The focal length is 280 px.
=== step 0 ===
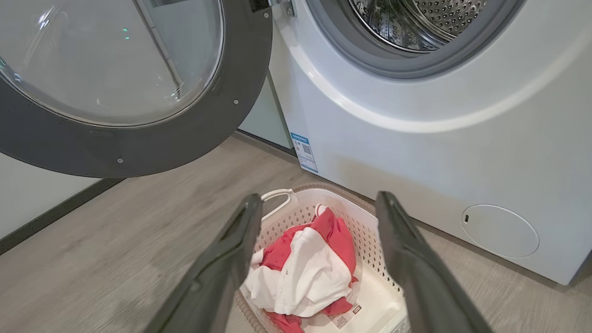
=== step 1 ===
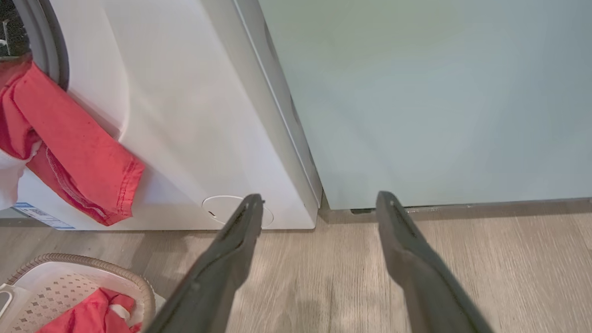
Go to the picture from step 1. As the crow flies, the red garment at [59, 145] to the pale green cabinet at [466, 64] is 41.9 cm.
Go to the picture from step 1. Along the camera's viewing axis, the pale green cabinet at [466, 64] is 20.4 cm out.
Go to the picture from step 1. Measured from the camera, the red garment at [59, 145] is 32.3 cm away.
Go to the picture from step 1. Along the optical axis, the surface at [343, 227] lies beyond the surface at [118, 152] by 15.4 cm.
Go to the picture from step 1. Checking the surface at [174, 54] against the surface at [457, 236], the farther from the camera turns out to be the surface at [457, 236].
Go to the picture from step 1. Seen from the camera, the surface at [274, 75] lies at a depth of 26.5 cm.
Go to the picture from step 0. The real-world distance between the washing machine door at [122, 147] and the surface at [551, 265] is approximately 67.8 cm.
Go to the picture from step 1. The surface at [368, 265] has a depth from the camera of 43.4 cm.
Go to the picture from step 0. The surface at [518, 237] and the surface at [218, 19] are 56.9 cm apart.
